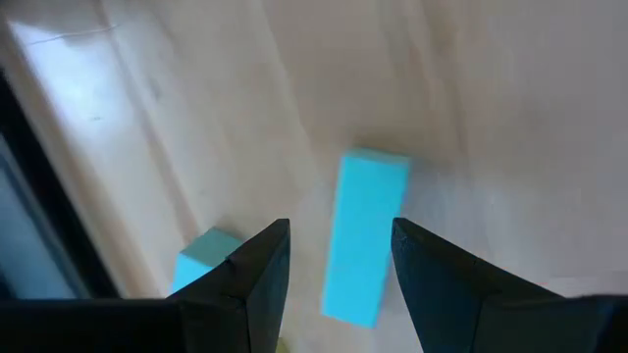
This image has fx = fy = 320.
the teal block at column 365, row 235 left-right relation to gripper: right
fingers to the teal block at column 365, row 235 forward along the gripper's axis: 2.5 cm
